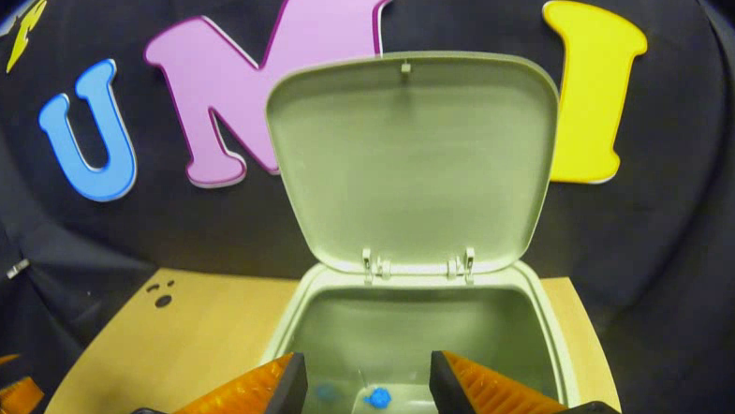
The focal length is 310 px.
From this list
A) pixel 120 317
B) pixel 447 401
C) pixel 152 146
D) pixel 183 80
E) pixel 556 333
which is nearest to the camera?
pixel 447 401

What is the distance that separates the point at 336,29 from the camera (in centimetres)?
28.1

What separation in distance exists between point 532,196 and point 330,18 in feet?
0.953

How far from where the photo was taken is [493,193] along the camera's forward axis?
20.3cm

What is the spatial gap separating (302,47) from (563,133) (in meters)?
0.338

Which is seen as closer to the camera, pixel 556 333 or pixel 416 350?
pixel 556 333

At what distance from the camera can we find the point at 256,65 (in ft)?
1.027

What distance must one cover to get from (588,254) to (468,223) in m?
0.420

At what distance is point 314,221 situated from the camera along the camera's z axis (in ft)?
0.828

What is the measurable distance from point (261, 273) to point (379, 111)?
0.594 metres

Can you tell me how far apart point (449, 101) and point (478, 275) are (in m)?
0.168

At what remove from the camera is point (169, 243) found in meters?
0.593

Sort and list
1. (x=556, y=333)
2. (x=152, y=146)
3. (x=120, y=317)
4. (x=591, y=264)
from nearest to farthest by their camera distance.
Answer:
1. (x=556, y=333)
2. (x=152, y=146)
3. (x=591, y=264)
4. (x=120, y=317)

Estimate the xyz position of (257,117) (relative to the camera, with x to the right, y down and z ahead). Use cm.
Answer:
(-14.2, -13.5, 36.0)

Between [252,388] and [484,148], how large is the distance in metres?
0.200

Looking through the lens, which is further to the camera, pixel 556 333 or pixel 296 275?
pixel 296 275

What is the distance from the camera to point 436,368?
126mm

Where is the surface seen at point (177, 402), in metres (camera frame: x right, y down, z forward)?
(-0.353, 0.394, 0.353)

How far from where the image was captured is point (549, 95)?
14.6 cm

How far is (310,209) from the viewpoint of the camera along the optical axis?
0.802ft

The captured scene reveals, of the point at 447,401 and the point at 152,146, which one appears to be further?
the point at 152,146

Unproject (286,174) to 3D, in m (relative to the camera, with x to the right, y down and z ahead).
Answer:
(-0.061, -0.029, 0.223)

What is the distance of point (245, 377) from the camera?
10.6 cm
